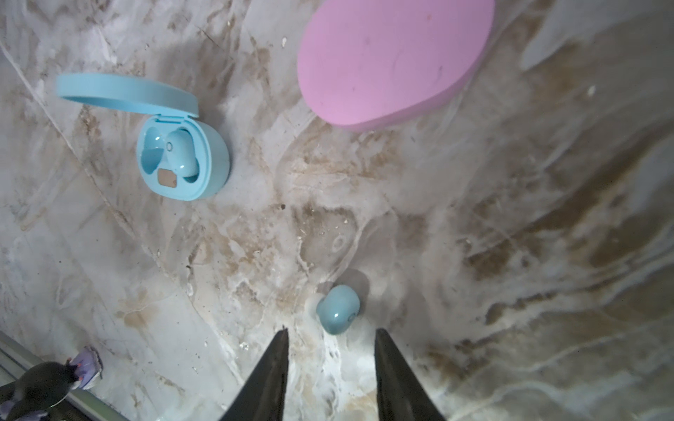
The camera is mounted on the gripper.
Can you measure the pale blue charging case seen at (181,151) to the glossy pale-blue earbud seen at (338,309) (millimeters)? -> 100 millimeters
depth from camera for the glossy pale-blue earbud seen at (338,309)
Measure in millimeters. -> 102 millimeters
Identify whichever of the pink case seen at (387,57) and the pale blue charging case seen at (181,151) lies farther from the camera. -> The pale blue charging case
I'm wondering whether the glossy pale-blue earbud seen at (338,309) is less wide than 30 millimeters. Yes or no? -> Yes
